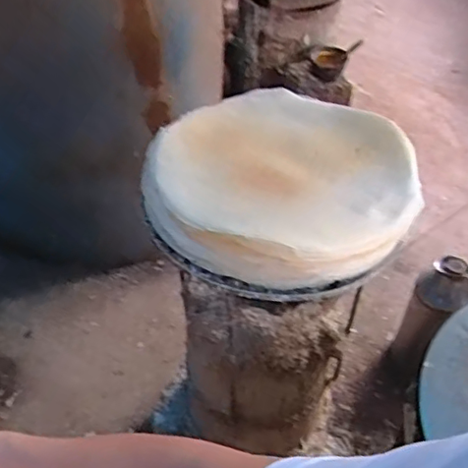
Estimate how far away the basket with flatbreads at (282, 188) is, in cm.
80.6
